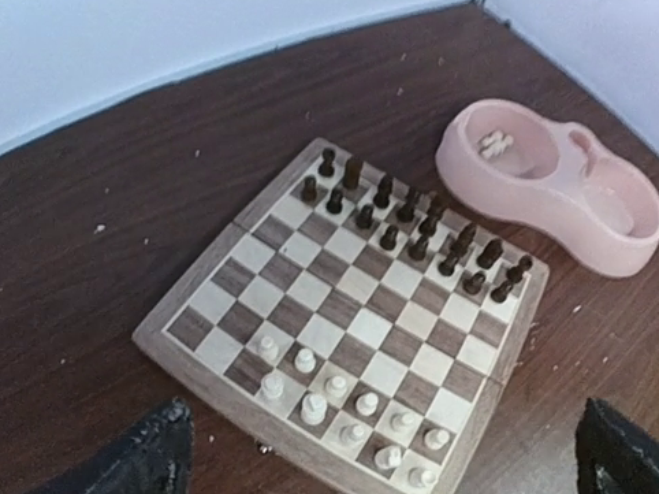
[request] Along the approach direction, how far is the board located at (x=291, y=274) past the fingertips? Roughly is fine.
[reply] I'd say 0.27 m.
[request] Left/right offset of the pink double bowl located at (x=550, y=178) with respect to the end effector? Roughly is fine.
[reply] 0.18 m right, roughly.
[request] Give me the fingertip distance to the pawn located at (x=388, y=240). Roughly is fine.
[reply] 0.33 m.
